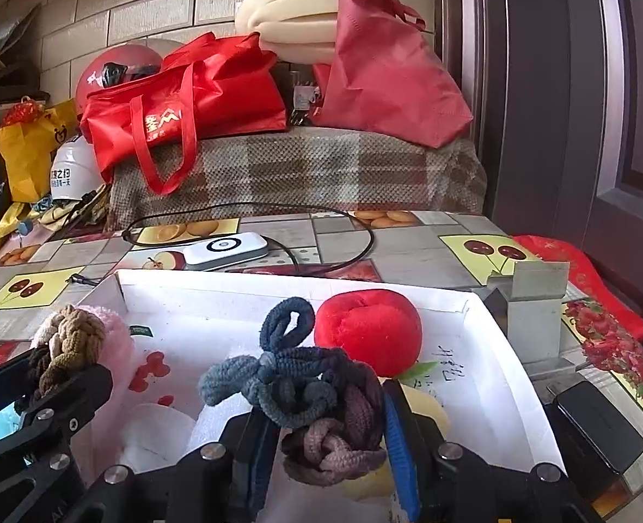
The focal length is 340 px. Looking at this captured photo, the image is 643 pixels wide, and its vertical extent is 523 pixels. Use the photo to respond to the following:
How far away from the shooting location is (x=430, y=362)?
21.5 cm

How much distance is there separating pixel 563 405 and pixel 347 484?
125 mm

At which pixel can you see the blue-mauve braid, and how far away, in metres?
(312, 395), 0.094 metres

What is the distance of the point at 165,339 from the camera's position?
231 mm

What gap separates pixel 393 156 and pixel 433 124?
91 millimetres

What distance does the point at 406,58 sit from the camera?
1.676 feet

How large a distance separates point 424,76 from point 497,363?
1.680 ft

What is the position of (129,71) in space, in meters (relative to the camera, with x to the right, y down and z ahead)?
(-0.421, -0.435, 0.570)

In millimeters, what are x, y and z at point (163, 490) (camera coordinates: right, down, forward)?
(-39, 53, 60)

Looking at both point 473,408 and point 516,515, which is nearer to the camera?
point 516,515

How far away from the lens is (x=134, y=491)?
0.057 m

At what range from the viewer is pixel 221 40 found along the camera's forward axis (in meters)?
0.549

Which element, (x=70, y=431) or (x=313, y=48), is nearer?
(x=70, y=431)

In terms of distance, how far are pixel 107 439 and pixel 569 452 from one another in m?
0.254

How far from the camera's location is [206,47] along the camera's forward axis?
0.537 meters

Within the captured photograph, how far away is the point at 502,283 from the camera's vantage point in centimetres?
22.9

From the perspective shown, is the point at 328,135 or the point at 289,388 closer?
the point at 289,388

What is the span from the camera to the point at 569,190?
564 millimetres
